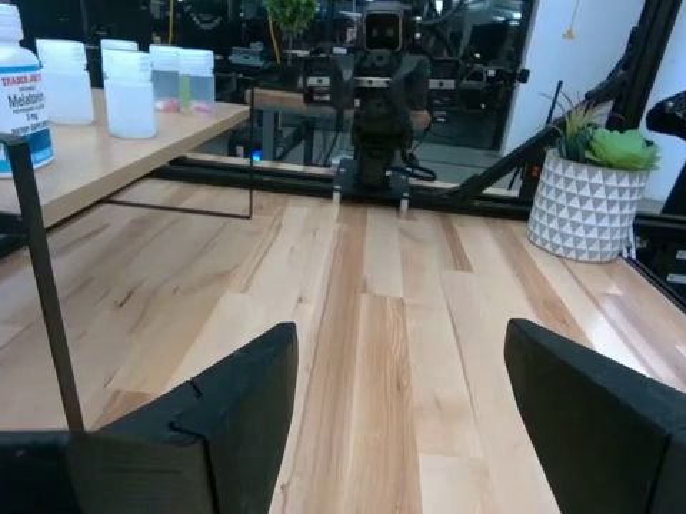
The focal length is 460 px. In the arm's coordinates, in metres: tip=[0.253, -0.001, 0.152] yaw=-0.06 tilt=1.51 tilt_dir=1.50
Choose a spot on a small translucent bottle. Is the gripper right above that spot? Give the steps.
Small translucent bottle: pixel (165, 54)
Spot straight below the gripper: below the image
Offset right in the image ≈ -0.201 m
Offset up in the image ≈ 0.384 m
Image right, in the arm's axes = (cos(yaw), sin(yaw)) = (cos(-0.06), sin(-0.06)) = (0.998, -0.060)
Image up, in the arm's axes = (-sin(yaw), cos(yaw)) = (0.060, 0.998)
Move = offset right × image right + offset up × image up = -0.201 × (0.998, -0.060) + 0.384 × (0.060, 0.998) = (-0.178, 0.395) m
New position = tip + move = (0.253, -0.001) + (-0.178, 0.395) = (0.075, 0.394) m
Distance to move = √((-0.178)² + 0.395²) = 0.433 m
Lined up (within 0.02 m)? 0.433 ≥ 0.02, so no
